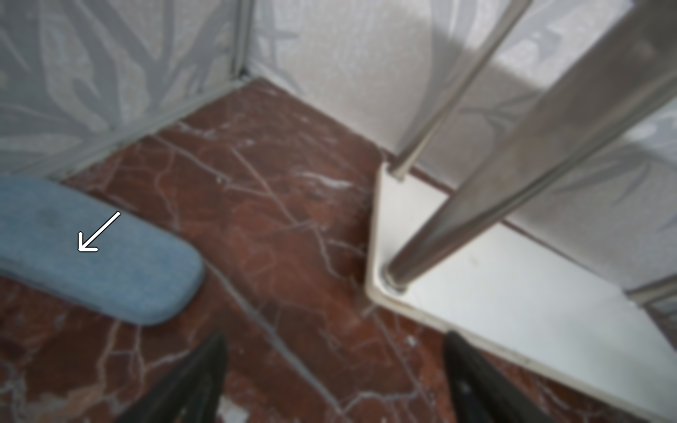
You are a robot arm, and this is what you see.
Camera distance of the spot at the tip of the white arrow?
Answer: About 0.159 metres.
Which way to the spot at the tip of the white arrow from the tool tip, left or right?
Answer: Left.
